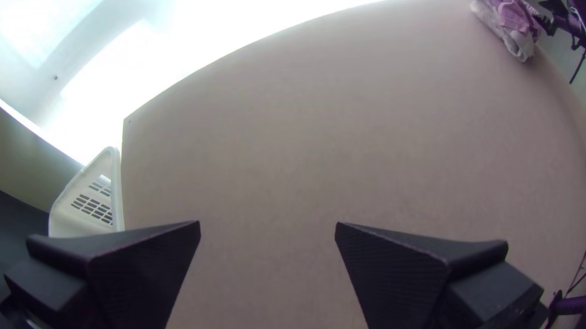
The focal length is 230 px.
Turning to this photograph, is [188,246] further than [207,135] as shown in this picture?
No

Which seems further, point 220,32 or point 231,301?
point 220,32

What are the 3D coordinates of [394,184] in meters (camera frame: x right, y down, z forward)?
(0.124, 0.023, 0.263)

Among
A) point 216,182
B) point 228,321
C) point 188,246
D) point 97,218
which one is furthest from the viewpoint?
point 97,218

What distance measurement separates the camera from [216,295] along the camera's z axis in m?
0.240

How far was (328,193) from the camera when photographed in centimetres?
27.4

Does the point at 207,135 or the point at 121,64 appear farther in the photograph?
the point at 121,64

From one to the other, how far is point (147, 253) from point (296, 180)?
0.236 metres

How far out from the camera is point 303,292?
0.229 m

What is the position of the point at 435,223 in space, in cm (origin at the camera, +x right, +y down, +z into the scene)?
(17.1, 6.8, 23.2)

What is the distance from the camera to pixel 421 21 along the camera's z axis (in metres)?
0.394

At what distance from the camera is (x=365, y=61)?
359 mm

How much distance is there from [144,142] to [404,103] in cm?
46.2

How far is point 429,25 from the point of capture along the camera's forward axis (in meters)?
0.384

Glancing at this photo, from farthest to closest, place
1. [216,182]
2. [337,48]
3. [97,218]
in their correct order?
[97,218] > [337,48] > [216,182]

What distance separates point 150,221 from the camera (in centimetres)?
30.2

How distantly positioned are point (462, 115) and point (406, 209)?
0.184 meters

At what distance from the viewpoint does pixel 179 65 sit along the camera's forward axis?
0.544 metres

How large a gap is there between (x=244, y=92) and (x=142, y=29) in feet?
1.181

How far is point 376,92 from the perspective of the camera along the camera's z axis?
0.326 m

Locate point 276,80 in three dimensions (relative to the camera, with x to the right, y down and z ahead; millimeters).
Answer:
(-26, -143, 374)

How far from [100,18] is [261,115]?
1.613 ft

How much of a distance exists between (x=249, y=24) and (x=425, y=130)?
0.508 m
